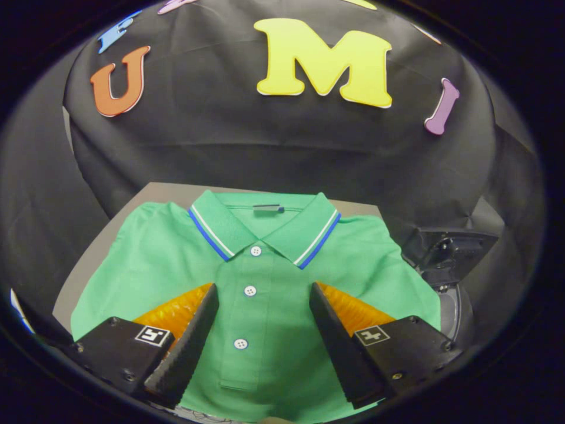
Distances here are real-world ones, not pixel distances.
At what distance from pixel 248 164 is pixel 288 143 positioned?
0.459ft

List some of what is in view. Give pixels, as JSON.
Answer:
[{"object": "green polo shirt", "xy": [262, 276]}]

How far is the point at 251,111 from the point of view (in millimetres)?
435

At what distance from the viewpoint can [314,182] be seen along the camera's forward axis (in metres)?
0.612

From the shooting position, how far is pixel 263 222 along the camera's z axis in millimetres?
187

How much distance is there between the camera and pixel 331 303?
0.110m

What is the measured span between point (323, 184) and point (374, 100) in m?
0.359

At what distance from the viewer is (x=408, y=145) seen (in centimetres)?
49.5

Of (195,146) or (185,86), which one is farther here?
(195,146)

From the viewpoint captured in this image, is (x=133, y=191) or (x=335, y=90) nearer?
(x=335, y=90)

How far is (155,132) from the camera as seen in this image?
453 millimetres

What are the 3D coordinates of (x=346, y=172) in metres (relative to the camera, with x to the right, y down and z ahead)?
(0.210, -0.148, 0.583)

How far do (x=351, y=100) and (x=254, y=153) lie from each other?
1.103ft

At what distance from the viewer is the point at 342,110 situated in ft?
1.408

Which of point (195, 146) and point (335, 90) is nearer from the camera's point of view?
point (335, 90)

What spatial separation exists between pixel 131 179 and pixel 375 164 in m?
0.916

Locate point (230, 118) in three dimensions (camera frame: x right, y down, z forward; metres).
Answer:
(-0.137, -0.297, 0.446)

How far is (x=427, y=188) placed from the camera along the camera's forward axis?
61.3 cm
